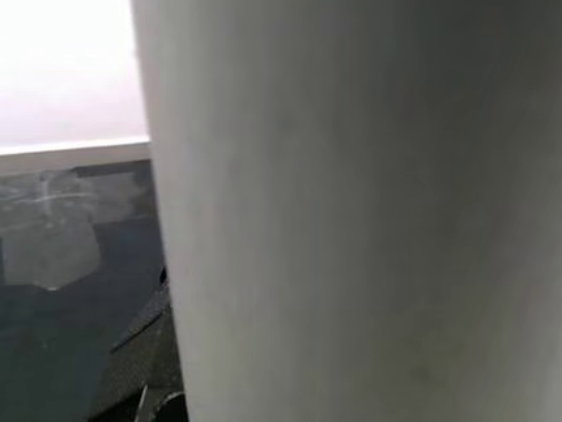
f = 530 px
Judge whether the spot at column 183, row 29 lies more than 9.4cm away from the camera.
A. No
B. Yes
A

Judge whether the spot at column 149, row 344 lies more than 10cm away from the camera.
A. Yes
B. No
B

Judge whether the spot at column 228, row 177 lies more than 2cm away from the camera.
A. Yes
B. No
A

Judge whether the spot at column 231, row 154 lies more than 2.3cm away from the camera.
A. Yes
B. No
A

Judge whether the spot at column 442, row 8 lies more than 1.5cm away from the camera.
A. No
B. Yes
B

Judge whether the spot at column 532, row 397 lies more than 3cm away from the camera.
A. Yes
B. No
A

